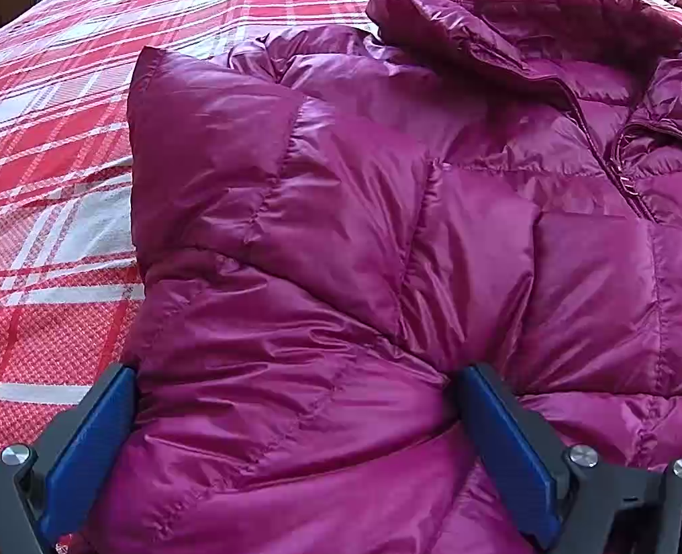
How far off is the spot at pixel (x=475, y=361) from whoever took this picture (centimeters)? Answer: About 10.8 cm
What distance separates the spot at pixel (x=81, y=315) from the camera (centimeters)? Answer: About 12.9 cm
depth from camera for the spot at pixel (x=450, y=390)
(Unit: centimeters) Answer: About 10.5 cm
Hey, which is nearer the camera, the spot at pixel (x=200, y=382) or the spot at pixel (x=71, y=195)? Answer: The spot at pixel (x=200, y=382)
Compute the depth of the spot at pixel (x=481, y=438) in camera coordinates. (Unit: centimeters) Answer: About 9.3 cm
